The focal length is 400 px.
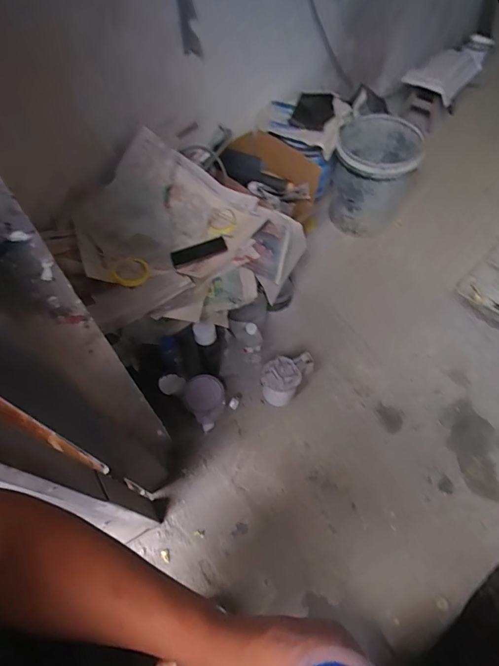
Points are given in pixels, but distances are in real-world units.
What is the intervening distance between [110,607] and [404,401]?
47.00 inches

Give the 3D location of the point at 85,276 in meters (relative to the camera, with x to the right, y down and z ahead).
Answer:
(-0.431, -0.149, 1.038)

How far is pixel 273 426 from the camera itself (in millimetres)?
1265

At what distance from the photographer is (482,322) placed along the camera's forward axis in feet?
5.017

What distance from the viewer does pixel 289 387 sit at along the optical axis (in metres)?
1.200

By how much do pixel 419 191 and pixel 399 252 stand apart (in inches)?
14.87

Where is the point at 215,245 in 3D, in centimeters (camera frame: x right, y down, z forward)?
(-10.0, -25.7, 117.0)

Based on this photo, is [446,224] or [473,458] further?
[446,224]

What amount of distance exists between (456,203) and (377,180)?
0.624 metres

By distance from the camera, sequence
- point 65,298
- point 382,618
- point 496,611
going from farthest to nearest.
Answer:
point 496,611, point 382,618, point 65,298

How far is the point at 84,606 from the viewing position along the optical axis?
12.09 inches

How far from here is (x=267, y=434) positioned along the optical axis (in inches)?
49.36

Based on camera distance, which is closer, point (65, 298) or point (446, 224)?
point (65, 298)

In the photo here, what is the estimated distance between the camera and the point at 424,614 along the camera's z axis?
1020mm

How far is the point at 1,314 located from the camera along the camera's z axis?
17.00 inches

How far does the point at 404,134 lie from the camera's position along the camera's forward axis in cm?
158.1

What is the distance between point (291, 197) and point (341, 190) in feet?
0.826

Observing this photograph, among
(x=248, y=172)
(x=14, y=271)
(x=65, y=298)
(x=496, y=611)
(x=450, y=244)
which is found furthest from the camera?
(x=450, y=244)

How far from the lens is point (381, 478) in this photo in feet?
3.882

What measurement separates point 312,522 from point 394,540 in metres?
0.226

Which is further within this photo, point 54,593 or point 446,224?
point 446,224

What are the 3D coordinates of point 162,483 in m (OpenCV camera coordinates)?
(-0.258, 0.447, 1.180)

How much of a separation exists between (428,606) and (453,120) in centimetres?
196.3
